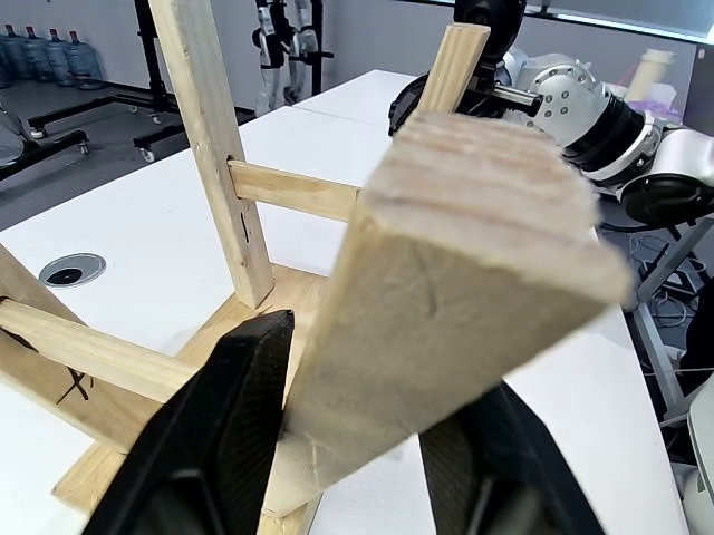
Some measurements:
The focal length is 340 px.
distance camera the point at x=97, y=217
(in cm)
Roughly 42.6 centimetres from the viewpoint.
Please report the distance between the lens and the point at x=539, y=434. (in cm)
Looks like 5.9 centimetres.
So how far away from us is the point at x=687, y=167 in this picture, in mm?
It's roughly 299 millimetres from the lens.
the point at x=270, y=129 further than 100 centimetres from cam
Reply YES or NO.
NO
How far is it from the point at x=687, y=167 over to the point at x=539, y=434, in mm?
~380 millimetres
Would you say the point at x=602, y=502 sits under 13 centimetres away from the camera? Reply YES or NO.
NO
